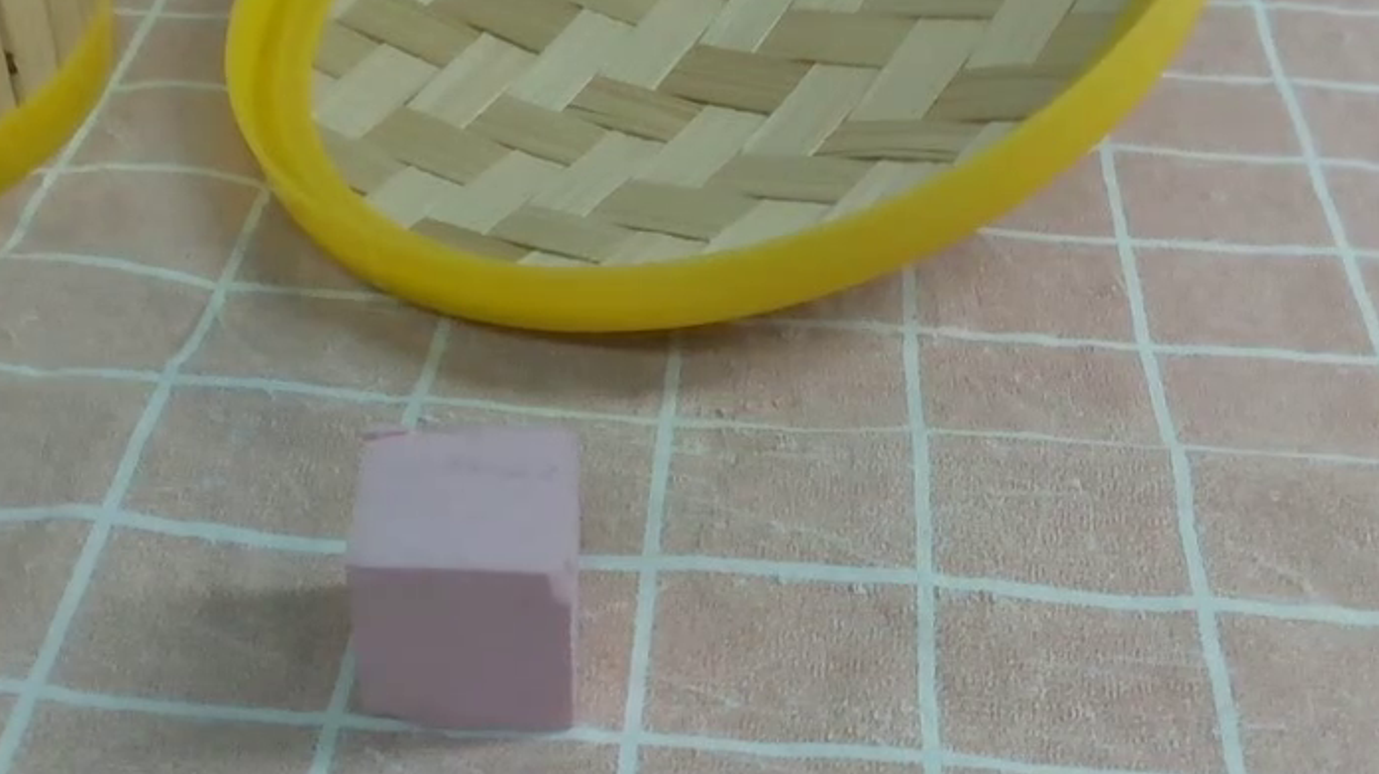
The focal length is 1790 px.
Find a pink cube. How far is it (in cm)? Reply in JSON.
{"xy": [462, 553], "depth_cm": 26.4}
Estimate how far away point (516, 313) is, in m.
0.352
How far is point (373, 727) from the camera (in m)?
0.285
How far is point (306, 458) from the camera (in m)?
0.333
